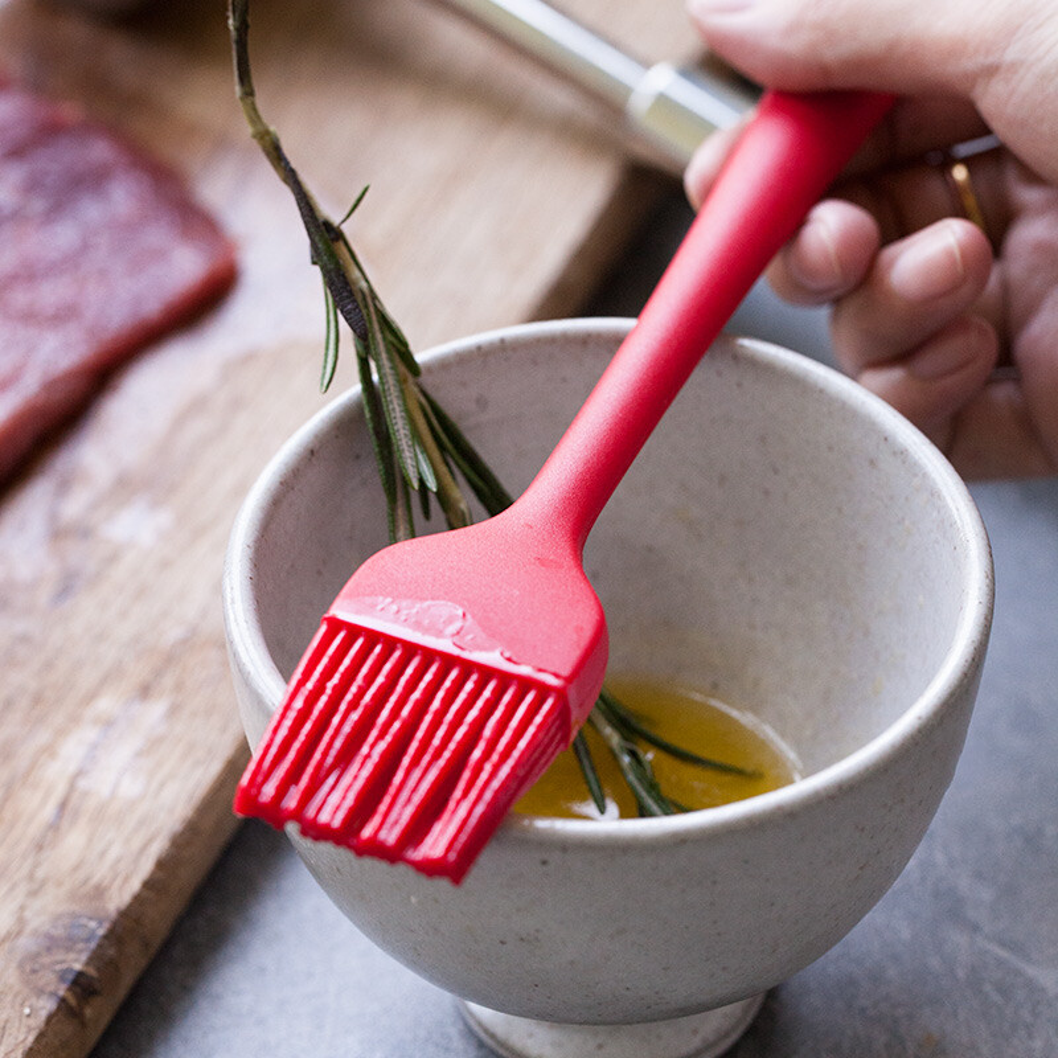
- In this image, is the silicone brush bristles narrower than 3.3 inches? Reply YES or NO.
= YES
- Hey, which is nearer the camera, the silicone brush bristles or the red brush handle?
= silicone brush bristles
